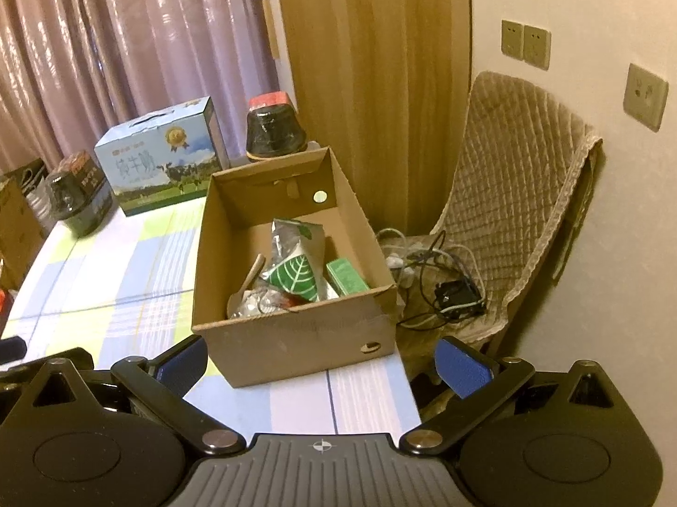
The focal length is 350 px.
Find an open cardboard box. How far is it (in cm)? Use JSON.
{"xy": [295, 348], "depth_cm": 38.1}
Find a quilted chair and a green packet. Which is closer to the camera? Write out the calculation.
Quilted chair: at (518, 194), depth ≈ 69.3 cm
Green packet: at (346, 278), depth ≈ 46.2 cm
Compare the depths: 46.2 < 69.3
Closer: green packet
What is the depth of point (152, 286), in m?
0.59
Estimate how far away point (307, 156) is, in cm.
58.8
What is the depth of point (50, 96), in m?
1.24
